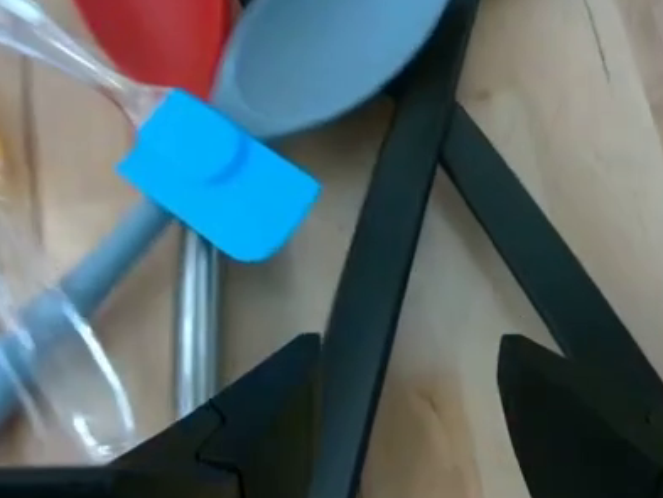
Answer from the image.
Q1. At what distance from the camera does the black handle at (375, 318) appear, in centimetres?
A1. about 15.9 cm

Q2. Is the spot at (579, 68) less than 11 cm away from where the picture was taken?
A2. no

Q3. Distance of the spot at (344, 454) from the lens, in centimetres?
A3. about 15.1 cm

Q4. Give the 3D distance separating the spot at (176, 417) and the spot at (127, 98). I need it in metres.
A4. about 0.110 m

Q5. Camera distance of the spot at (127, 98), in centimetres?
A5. about 19.6 cm

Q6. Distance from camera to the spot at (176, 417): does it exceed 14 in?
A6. no

